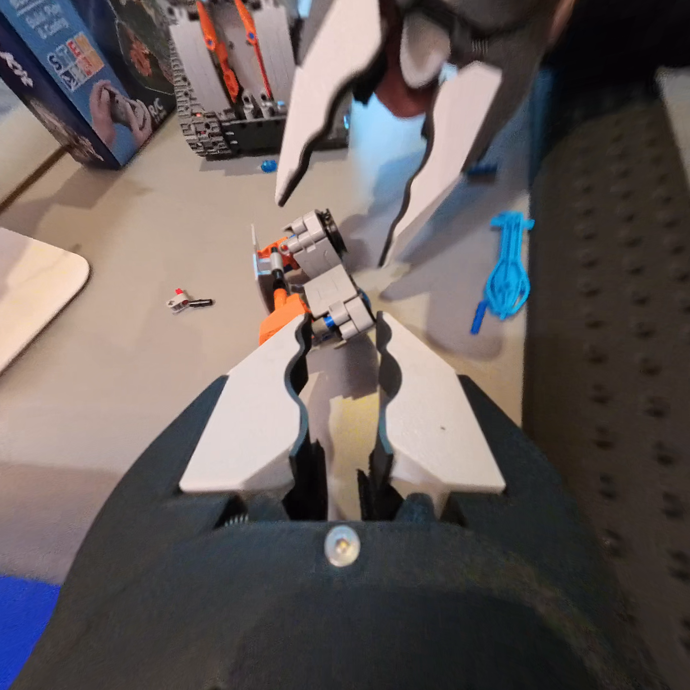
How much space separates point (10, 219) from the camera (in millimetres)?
299

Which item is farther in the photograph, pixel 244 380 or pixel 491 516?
pixel 244 380

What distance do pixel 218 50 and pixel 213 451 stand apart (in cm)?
31.0

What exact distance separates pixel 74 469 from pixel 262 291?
6.27 inches

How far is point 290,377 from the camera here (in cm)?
9.5

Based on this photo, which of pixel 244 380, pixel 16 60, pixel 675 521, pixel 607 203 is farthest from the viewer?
pixel 16 60

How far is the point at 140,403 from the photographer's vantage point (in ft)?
0.629

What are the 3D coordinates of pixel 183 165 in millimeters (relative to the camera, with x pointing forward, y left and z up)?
(308, 172, 191)

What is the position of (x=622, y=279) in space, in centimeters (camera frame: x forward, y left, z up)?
(17.1, -16.4, 3.9)

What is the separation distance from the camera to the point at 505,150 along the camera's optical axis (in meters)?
0.262

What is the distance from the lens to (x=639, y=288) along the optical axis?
0.168 meters

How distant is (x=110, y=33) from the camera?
27.7 centimetres

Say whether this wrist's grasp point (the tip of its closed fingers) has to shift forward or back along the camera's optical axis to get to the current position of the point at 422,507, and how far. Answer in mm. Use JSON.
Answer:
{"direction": "back", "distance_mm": 94}

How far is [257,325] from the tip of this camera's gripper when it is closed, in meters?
0.086

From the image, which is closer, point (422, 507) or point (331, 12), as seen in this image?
point (422, 507)

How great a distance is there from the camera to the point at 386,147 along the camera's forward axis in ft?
0.930

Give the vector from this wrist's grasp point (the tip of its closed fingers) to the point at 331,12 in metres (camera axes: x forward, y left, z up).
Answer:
(-0.021, 0.006, 0.135)

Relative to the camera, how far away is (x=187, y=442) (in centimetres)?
7.2

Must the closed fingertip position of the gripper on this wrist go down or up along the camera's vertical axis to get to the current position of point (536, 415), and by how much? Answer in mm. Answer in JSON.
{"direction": "down", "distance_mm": 53}

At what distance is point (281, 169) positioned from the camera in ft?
0.540

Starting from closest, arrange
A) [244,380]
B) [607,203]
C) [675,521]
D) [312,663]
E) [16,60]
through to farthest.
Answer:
1. [312,663]
2. [244,380]
3. [675,521]
4. [607,203]
5. [16,60]

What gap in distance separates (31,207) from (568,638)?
0.483 m

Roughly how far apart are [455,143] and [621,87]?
240 millimetres

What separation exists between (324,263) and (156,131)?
0.344 meters

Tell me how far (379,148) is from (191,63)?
0.547 feet

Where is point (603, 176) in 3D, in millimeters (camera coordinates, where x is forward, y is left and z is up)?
(208, -186, 121)

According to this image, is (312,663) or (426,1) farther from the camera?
(426,1)
